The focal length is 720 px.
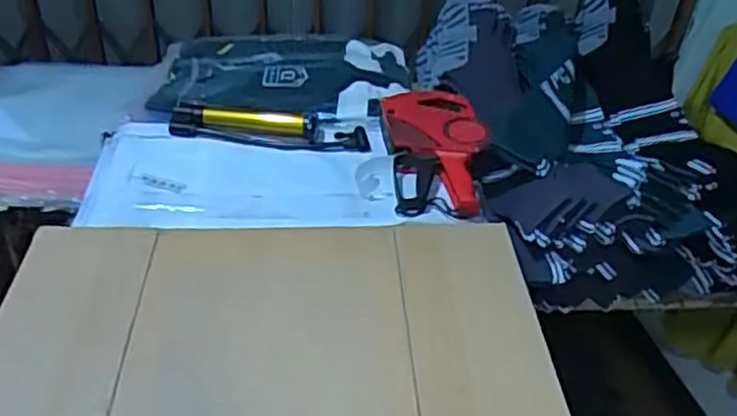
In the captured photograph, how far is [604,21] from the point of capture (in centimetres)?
116.3

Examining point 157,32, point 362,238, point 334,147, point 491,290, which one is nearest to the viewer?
point 491,290

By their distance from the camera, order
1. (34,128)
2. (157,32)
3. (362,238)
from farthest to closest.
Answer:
1. (157,32)
2. (34,128)
3. (362,238)

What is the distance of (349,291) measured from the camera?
2.279ft

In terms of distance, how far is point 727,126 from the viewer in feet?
4.844

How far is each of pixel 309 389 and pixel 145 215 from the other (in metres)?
0.321

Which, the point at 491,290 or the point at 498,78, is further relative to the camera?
the point at 498,78

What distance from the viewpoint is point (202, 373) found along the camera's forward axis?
61.8cm

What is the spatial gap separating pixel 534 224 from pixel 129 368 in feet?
1.475

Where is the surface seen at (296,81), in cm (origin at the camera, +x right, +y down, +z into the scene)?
(-10.7, -18.8, 107.5)

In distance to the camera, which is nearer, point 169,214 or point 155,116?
point 169,214

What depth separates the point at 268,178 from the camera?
34.96 inches

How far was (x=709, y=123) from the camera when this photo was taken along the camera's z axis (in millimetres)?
1496

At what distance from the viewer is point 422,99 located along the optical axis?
96.8cm

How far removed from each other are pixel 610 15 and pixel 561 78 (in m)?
0.261

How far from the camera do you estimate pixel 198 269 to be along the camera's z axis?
72.2 cm

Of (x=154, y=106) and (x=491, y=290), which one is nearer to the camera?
(x=491, y=290)

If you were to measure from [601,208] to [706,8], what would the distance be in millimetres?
1539

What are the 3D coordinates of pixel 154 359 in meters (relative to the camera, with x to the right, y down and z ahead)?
(-0.186, 0.131, 0.626)

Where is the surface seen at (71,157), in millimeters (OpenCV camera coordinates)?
(-442, -75, 1071)

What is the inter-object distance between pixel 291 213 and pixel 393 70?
0.387 m

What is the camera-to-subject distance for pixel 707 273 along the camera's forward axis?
3.013 feet

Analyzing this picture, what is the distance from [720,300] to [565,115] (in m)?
0.315
